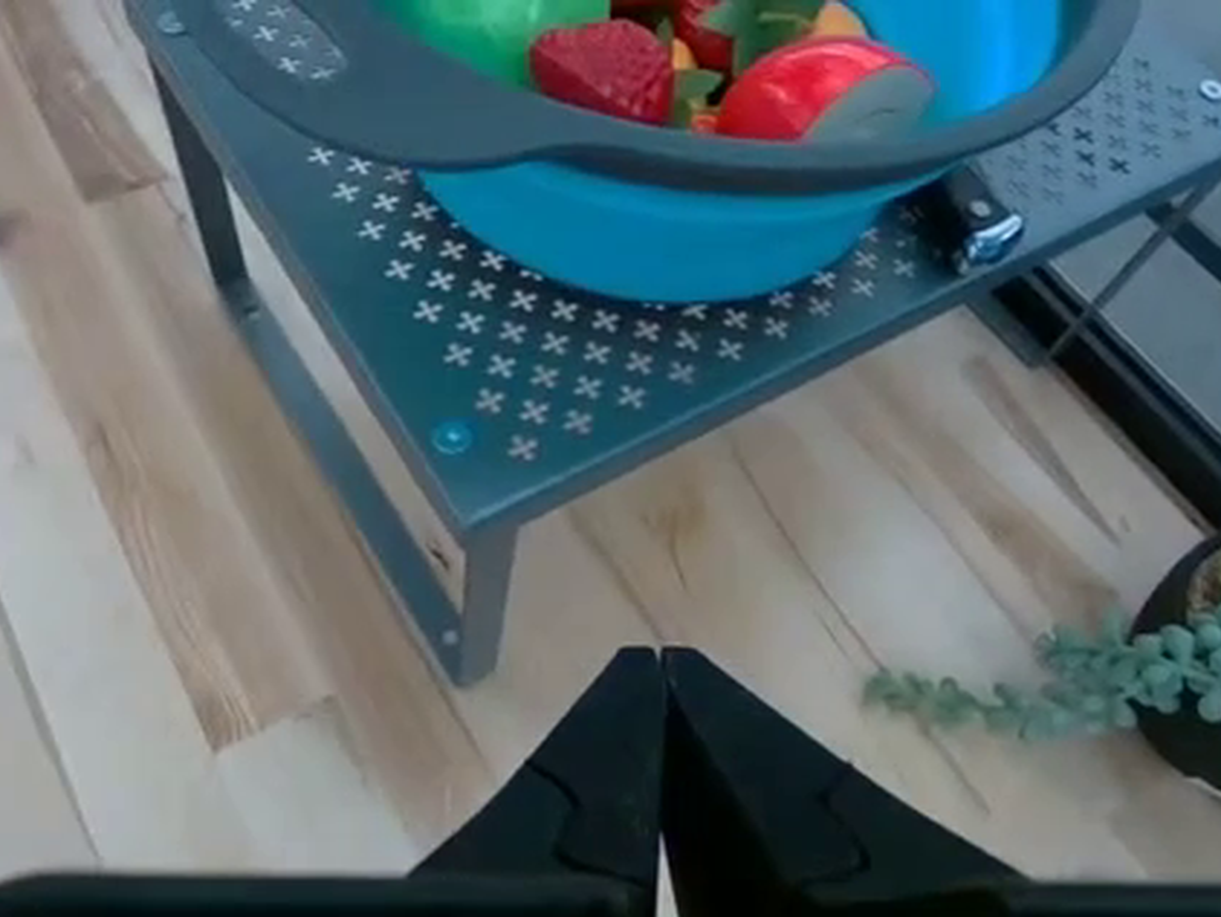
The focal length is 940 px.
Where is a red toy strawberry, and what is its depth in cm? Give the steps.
Pixel: (600, 62)
Edges: (530, 50), (672, 78)
Span in the image = sqrt((672 - 530)**2 + (78 - 50)**2) = 145 px
Physical span ~ 3.5 cm
Depth = focal length * physical span / span in the image = 940 * 3.5 / 145 = 22.7 cm
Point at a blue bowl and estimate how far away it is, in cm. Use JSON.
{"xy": [649, 244], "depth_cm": 20.9}
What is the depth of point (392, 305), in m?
0.245
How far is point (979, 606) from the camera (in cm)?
37.9
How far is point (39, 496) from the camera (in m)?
0.356
